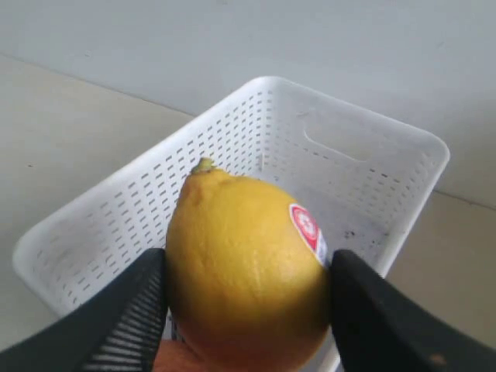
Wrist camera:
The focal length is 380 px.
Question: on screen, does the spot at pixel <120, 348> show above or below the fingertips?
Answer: below

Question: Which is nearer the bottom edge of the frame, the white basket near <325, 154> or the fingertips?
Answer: the fingertips

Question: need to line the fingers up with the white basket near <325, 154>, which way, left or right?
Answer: right

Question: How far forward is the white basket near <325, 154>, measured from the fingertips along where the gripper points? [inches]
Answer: 7.2 inches

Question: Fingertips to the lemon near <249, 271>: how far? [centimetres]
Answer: 2.9 centimetres

